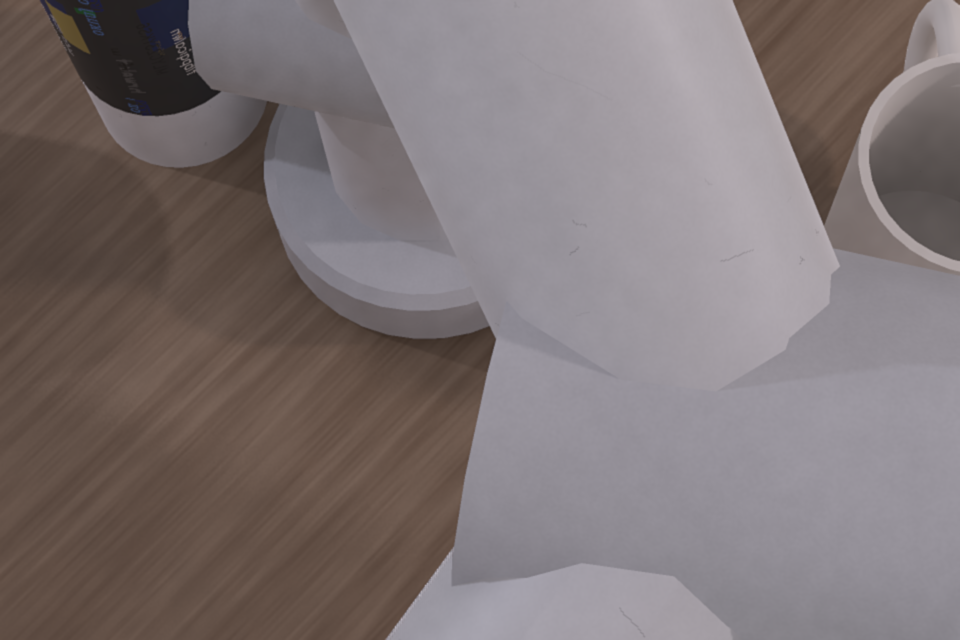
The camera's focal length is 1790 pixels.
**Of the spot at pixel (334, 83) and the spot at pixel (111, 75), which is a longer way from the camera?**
the spot at pixel (111, 75)

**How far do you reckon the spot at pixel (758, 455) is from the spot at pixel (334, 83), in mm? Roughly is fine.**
approx. 200 millimeters

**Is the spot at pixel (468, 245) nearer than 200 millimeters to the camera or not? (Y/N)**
N

